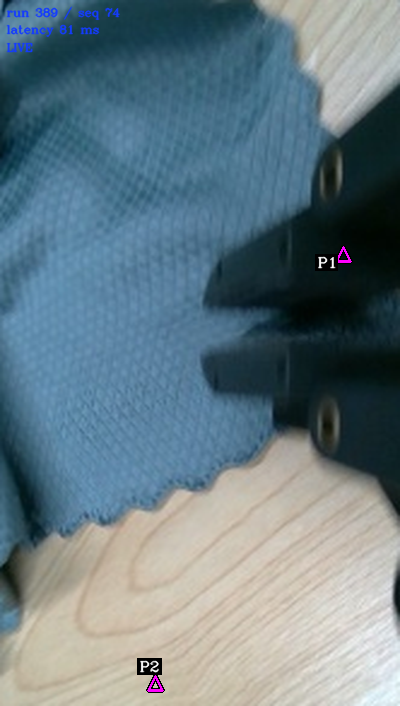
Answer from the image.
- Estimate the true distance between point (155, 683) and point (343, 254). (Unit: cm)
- ~11.0 centimetres
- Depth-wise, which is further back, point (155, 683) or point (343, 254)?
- point (155, 683)
